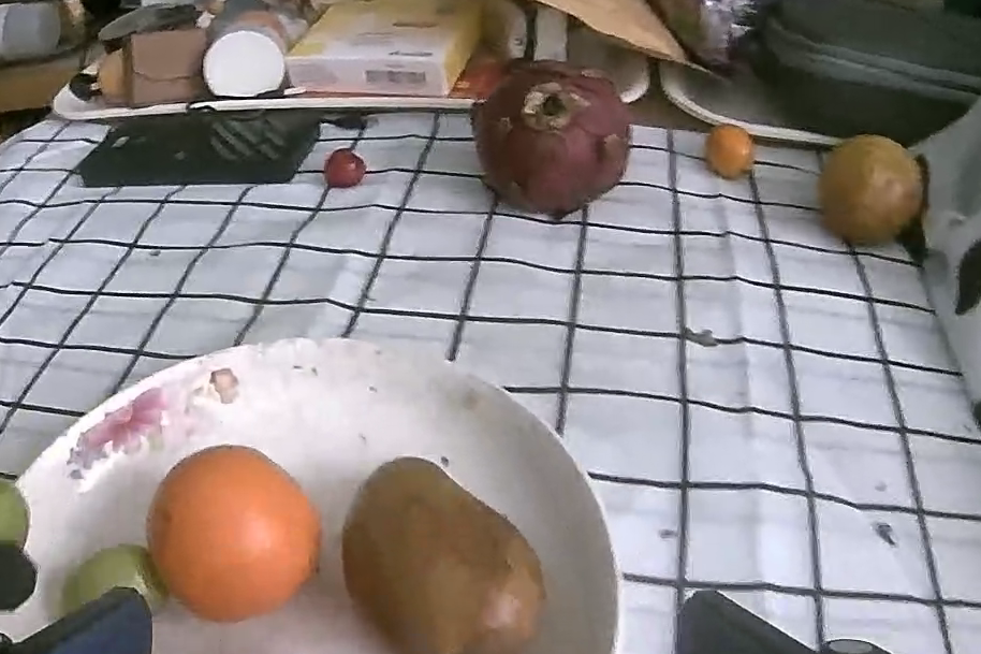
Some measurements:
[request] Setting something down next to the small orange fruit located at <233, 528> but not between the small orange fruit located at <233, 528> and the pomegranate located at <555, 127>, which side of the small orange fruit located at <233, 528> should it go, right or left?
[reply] left
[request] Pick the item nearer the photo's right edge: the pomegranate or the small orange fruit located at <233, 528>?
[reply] the pomegranate
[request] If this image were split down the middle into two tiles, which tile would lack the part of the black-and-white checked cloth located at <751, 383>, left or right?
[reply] left
